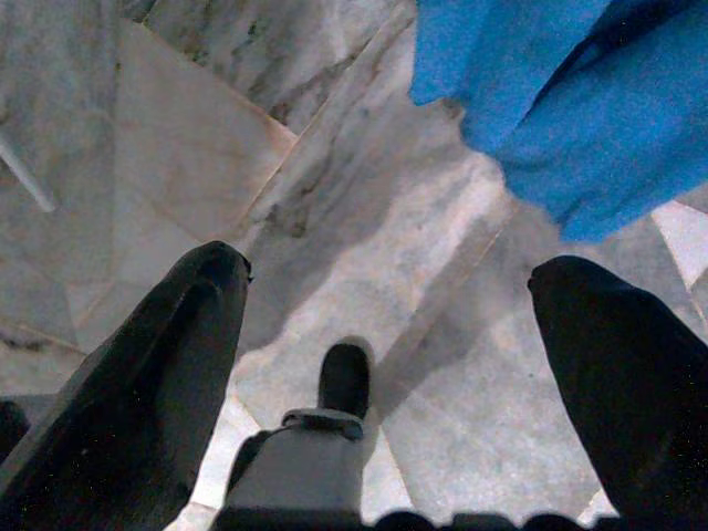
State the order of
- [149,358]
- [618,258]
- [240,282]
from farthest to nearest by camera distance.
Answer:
[618,258] → [240,282] → [149,358]

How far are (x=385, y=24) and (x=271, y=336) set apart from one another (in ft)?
1.568

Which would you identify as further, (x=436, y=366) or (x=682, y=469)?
(x=436, y=366)

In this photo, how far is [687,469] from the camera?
61 millimetres

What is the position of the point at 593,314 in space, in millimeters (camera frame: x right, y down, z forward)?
(43, 10, 80)

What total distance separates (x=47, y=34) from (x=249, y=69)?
32.5 centimetres

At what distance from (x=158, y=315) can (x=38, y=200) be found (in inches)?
28.61

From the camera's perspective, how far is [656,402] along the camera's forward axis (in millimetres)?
64

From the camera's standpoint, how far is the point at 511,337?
610 mm

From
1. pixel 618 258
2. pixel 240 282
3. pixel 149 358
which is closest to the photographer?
pixel 149 358

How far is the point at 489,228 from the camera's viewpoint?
2.033 feet

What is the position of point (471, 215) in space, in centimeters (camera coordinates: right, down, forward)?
(16.4, -6.4, 62.3)

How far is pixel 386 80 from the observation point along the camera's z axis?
642mm

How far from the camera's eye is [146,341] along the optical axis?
0.064 metres

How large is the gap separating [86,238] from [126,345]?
2.323 feet

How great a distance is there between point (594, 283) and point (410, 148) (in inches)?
22.62

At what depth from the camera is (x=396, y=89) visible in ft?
2.100

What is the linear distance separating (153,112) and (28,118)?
0.199 meters

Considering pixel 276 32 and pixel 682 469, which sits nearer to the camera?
pixel 682 469

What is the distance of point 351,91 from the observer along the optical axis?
646mm

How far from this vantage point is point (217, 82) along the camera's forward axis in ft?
2.176

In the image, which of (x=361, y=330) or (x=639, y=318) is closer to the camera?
(x=639, y=318)

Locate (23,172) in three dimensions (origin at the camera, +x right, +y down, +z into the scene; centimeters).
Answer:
(-44.3, -12.0, 60.0)
